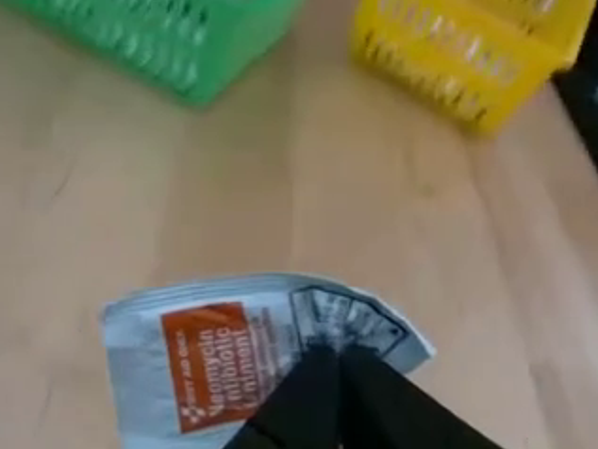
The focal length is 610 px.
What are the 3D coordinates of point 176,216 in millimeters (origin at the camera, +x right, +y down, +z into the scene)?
(-43, -3, 214)

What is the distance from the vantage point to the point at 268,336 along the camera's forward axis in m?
0.109

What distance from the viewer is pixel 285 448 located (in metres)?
0.067

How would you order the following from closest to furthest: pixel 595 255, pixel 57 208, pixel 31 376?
pixel 31 376 → pixel 57 208 → pixel 595 255

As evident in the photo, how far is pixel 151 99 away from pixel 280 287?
0.166m

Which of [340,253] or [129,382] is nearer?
[129,382]

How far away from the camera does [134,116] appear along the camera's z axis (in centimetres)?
24.2

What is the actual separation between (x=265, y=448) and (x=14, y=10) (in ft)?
0.840

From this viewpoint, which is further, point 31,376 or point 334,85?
point 334,85

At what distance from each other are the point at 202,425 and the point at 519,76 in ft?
0.839

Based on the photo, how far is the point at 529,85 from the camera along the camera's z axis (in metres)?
0.304

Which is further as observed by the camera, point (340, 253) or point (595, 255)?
point (595, 255)

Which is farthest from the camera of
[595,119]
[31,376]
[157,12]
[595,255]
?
[595,119]

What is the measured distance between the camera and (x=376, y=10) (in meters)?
0.318

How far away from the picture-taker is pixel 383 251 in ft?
0.794

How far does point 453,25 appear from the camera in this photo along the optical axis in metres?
0.304

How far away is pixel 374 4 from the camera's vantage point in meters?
0.317

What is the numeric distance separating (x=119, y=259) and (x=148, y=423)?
0.097 m

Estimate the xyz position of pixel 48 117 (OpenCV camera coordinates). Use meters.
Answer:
(-0.093, -0.039, 0.224)

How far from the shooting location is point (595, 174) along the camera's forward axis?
0.359 meters

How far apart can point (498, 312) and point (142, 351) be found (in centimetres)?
17.5

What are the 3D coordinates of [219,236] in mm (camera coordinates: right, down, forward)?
(-28, 5, 215)

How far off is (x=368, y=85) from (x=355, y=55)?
21mm
